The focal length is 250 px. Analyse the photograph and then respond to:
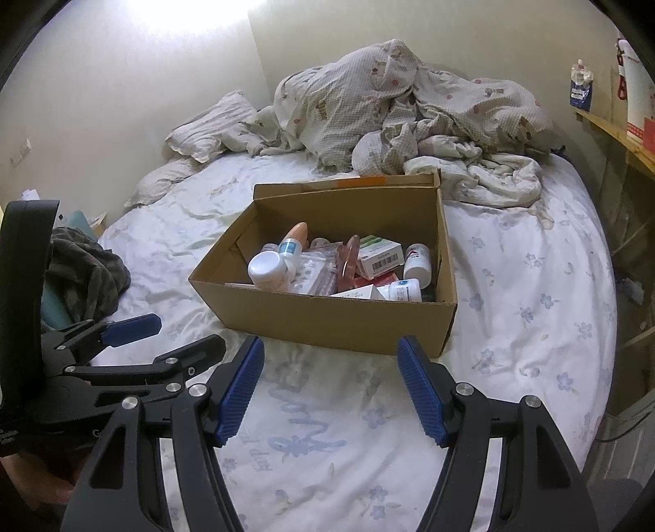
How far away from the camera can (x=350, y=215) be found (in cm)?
35.8

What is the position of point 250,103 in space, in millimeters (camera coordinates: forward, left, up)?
(1464, 565, 1228)

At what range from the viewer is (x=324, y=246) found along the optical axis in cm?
35.7

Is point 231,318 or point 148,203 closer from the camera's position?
point 231,318

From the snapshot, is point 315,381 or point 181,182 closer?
point 315,381

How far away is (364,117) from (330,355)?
61.7 centimetres

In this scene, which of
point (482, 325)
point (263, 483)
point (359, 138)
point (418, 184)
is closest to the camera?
point (263, 483)

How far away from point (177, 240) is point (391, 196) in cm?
57.4

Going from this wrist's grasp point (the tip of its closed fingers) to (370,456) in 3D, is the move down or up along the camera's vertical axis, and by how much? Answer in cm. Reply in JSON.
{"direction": "down", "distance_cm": 12.7}

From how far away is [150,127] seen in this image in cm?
107.0

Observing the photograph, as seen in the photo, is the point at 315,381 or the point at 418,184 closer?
the point at 315,381

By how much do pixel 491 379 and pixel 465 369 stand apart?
1.22 inches

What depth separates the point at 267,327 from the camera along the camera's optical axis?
28.4 cm

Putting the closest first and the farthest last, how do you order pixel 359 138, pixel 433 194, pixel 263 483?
pixel 263 483, pixel 433 194, pixel 359 138

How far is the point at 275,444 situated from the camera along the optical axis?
0.657ft

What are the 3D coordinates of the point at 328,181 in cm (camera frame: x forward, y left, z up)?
(51.9, 0.0, 19.7)

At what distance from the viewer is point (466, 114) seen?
465 millimetres

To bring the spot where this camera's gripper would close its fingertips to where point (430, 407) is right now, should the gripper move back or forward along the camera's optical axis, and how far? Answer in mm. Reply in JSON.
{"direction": "back", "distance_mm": 56}

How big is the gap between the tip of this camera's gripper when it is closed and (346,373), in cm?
14.1

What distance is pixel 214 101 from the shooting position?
4.256 ft

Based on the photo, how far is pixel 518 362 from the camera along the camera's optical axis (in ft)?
0.66

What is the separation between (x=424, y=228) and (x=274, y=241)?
0.824 ft

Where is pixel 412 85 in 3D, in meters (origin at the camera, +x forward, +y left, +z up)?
(0.640, -0.281, 0.628)

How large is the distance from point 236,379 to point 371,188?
29.4 centimetres

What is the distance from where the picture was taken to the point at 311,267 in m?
0.32

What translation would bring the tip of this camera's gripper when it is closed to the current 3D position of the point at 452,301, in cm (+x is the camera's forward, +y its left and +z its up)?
(4.8, -9.4, 1.4)

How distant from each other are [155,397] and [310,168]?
77.5 centimetres
